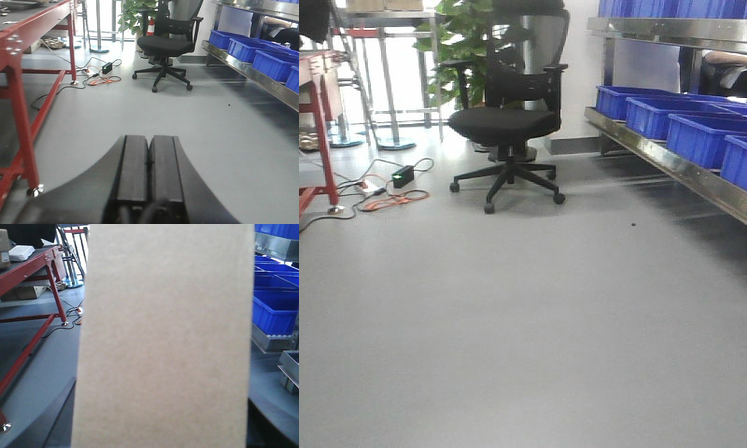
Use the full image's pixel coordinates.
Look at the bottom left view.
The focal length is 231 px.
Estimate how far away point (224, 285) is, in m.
0.074
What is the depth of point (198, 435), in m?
0.071
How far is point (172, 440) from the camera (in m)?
0.071
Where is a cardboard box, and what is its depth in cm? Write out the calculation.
Location: (164, 341)
Opposite edges: (80, 332), (250, 339)
Span in the image = √((250 - 80)² + (339 - 332)²) = 170 px
Physical span ≈ 5.3 cm
Distance from the camera = focal length × physical span / span in the image = 231 × 5.3 / 170 = 7.2 cm
